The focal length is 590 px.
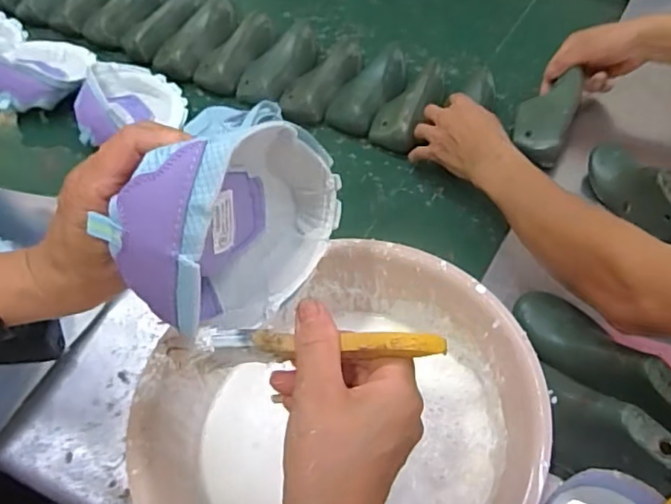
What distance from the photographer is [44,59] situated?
0.940m

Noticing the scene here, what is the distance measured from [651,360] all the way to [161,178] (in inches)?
16.10

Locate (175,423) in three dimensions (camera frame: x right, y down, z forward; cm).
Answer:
(-12.7, 13.8, 47.6)

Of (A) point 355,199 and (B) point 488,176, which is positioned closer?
(B) point 488,176

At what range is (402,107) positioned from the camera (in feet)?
2.617

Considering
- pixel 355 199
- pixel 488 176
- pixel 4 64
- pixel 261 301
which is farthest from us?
pixel 4 64

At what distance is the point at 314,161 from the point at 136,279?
0.133m

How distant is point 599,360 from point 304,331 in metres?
0.319

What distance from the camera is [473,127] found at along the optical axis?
0.680m

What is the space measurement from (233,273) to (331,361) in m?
0.116

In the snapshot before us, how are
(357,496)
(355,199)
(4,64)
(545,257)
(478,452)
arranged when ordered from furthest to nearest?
1. (4,64)
2. (355,199)
3. (545,257)
4. (478,452)
5. (357,496)

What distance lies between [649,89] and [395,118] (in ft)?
1.270

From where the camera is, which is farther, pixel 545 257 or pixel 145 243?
pixel 545 257

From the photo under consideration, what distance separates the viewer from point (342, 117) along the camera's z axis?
84.1cm

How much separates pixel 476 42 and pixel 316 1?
0.284m

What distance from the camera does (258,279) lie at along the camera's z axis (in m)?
0.402

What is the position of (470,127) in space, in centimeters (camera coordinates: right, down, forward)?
(15.8, -14.2, 68.4)

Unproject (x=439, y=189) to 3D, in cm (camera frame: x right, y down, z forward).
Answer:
(13.7, -8.1, 76.9)

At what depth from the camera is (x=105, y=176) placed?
1.166ft

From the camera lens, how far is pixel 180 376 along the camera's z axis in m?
0.493

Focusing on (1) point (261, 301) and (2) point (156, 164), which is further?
(1) point (261, 301)

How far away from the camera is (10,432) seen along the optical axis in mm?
572

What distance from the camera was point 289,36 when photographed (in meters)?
0.904
